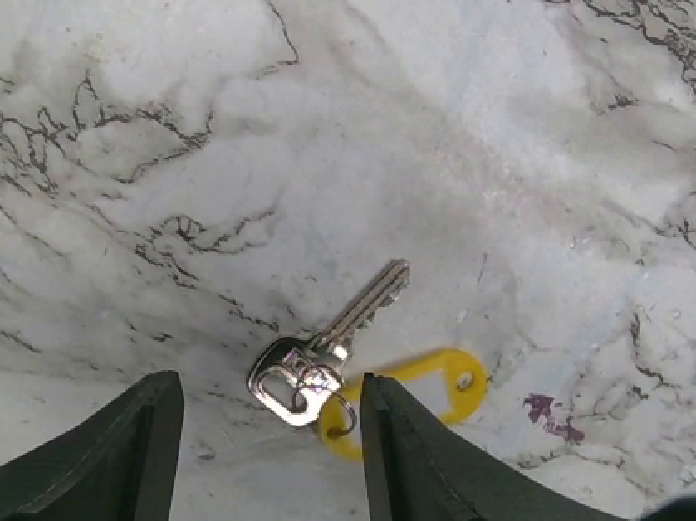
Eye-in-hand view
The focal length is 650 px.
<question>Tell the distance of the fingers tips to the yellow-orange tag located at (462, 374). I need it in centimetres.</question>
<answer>The separation between the fingertips and the yellow-orange tag located at (462, 374) measures 6.2 centimetres.</answer>
